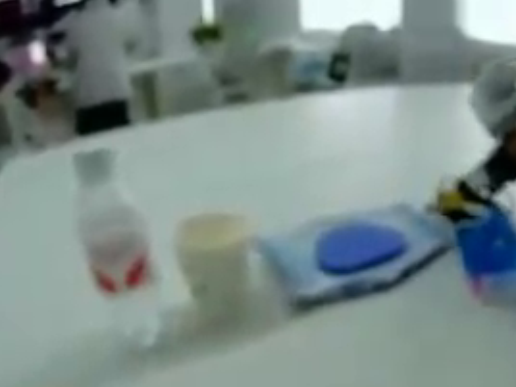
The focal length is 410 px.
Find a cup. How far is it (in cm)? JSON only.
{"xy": [212, 241], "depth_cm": 33.7}
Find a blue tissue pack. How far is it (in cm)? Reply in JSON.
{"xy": [295, 251], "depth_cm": 44.1}
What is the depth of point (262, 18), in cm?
523.9
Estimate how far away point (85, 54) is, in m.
2.233
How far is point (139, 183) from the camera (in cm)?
66.8
